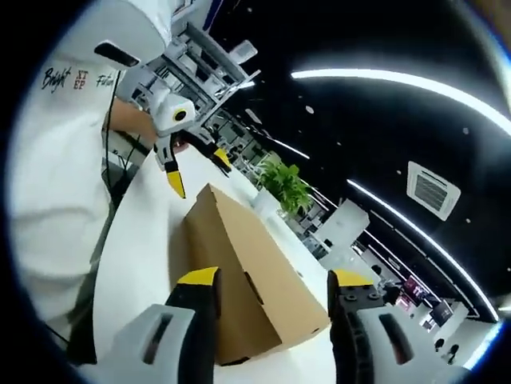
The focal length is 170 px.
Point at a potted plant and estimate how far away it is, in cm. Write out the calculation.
Pixel: (283, 191)
Edge pixels: (279, 162), (282, 209)
Span in pixels = sqrt((282 - 279)^2 + (209 - 162)^2) = 47 px
True span ≈ 26.4 cm
Depth = focal length * true span / span in pixels = 170 * 26.4 / 47 = 95.5 cm
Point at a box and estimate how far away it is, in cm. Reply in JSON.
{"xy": [272, 314], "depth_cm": 12.6}
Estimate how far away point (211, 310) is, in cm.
6.5
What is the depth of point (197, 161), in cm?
77.1
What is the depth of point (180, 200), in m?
0.363
